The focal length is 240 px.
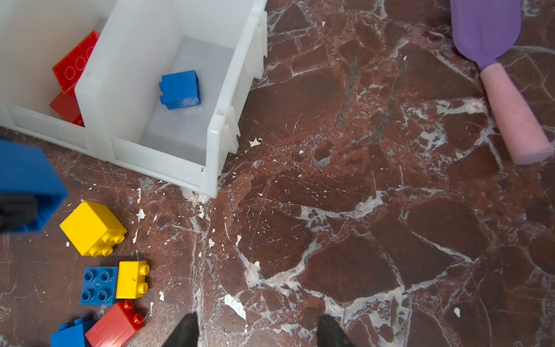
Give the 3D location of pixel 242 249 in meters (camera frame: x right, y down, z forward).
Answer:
(-0.036, 0.073, 0.234)

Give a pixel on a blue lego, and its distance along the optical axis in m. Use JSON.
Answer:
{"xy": [5, 176], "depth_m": 0.106}

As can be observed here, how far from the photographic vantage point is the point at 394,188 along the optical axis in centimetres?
25.5

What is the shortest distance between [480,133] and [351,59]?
154 millimetres

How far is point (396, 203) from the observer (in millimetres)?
251

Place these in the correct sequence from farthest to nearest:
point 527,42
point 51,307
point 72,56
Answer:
point 527,42
point 72,56
point 51,307

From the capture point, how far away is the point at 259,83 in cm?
28.5

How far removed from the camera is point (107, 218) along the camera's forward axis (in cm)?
21.9

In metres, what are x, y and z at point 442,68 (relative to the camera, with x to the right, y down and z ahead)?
(0.185, -0.109, 0.294)

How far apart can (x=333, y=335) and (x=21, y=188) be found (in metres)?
0.158

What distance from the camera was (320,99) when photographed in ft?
0.921

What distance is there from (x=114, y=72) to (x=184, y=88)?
7.0cm

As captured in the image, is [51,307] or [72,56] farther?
[72,56]

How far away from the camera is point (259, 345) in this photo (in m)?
0.211

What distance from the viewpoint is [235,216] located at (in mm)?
242

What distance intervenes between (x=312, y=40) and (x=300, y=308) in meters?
0.283

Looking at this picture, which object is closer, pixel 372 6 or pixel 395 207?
pixel 395 207

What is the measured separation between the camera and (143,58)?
0.761 ft
